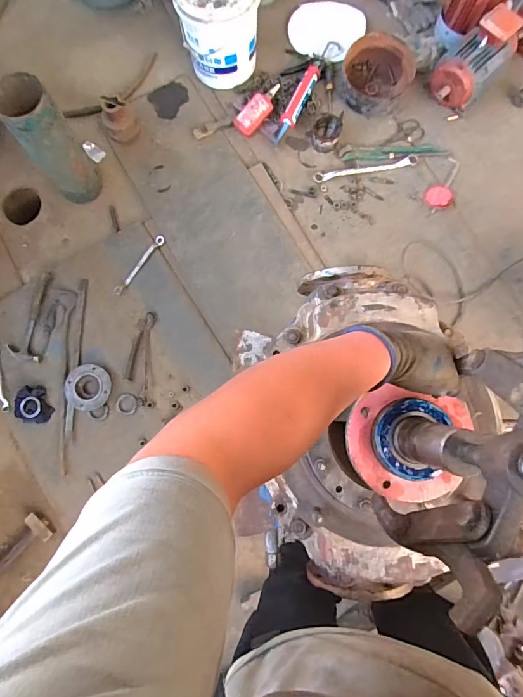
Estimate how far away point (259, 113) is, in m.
1.532
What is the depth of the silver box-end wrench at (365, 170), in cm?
154.6
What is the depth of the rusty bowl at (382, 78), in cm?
154.2
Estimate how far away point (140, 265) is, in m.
1.488
